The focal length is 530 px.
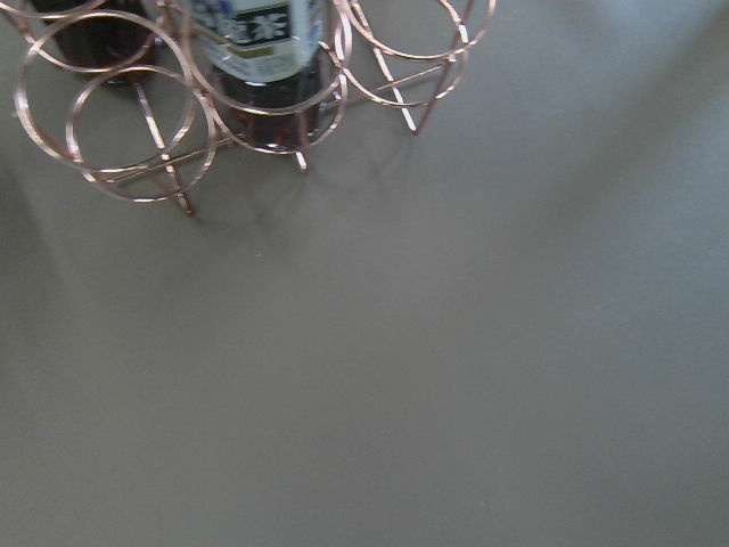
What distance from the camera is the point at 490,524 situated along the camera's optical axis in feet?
1.260

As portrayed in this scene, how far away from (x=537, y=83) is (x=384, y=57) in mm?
123

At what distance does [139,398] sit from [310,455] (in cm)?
12.8

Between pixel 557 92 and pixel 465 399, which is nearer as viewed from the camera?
pixel 465 399

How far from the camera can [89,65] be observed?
38.2 centimetres

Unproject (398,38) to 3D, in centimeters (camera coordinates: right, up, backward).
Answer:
(2.6, 18.7, -41.5)

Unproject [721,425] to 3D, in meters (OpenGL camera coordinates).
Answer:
(0.274, -0.114, -0.405)

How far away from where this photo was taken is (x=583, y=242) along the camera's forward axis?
1.346ft

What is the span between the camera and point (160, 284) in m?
0.385

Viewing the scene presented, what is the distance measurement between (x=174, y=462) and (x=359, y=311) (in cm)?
16.9

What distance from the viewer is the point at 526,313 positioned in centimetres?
40.2

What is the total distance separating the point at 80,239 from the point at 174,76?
0.445 feet

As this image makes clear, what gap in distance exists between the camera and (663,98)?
0.426 meters

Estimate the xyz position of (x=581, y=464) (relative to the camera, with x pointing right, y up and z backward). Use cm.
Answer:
(16.1, -14.0, -39.5)

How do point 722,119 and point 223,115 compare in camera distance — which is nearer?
point 223,115

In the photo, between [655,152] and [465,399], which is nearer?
[465,399]

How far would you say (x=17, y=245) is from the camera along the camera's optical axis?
38.1 cm

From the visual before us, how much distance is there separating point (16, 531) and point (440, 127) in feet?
1.383

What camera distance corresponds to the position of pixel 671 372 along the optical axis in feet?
1.331

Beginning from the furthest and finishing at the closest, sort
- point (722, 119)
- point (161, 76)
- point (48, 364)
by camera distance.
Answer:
point (722, 119) > point (161, 76) > point (48, 364)

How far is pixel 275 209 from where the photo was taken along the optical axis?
1.298 ft

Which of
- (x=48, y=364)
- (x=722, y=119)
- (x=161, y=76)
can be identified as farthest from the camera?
(x=722, y=119)

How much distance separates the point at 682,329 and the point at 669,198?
0.103 m
